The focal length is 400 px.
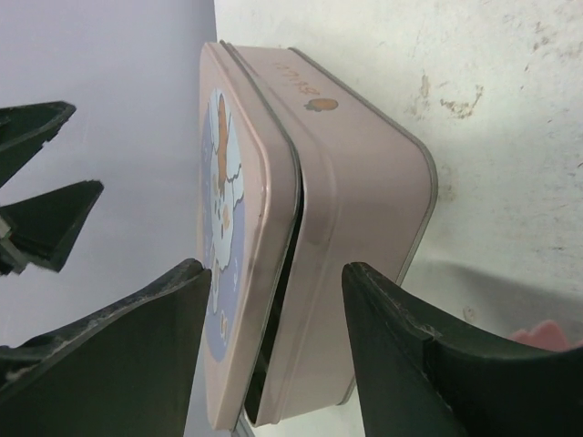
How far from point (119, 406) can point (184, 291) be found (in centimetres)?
4.7

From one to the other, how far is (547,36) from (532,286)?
0.074 meters

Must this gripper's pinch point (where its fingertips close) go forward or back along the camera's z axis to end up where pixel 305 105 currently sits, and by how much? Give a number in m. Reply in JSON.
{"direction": "forward", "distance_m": 0.032}

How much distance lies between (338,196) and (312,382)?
11.8 centimetres

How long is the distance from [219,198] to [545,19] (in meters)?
0.157

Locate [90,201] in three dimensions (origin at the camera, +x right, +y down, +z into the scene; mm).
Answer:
(-164, -14, 318)

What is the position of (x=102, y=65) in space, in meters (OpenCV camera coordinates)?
(-0.227, -0.185, 0.467)

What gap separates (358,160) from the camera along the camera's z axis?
0.482ft

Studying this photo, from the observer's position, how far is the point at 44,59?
44.1 centimetres

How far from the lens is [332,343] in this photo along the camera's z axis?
0.634 ft

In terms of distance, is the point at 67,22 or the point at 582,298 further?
the point at 67,22

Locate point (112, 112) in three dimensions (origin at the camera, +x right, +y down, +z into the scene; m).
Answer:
(-0.218, -0.129, 0.474)

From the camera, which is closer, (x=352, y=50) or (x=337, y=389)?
(x=352, y=50)

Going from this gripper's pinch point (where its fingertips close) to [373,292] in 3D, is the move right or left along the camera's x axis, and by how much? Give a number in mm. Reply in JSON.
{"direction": "right", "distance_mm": 28}

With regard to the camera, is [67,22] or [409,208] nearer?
[409,208]

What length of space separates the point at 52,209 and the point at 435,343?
31.9 centimetres

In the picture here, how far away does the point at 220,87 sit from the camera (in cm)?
21.1

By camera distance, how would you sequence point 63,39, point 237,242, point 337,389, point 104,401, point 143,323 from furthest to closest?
1. point 63,39
2. point 337,389
3. point 237,242
4. point 143,323
5. point 104,401

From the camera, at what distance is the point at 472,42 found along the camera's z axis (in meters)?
0.137

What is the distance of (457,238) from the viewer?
150 millimetres

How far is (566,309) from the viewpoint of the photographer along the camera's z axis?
11.4 centimetres

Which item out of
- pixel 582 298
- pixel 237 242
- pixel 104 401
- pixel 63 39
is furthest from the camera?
pixel 63 39

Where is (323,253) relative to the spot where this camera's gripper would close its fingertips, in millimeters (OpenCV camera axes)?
(19, -5, 2)

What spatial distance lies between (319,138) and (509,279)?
8.3 centimetres

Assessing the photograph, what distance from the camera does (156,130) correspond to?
0.497 metres

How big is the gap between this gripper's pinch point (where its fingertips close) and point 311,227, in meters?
0.022

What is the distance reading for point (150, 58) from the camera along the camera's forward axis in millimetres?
489
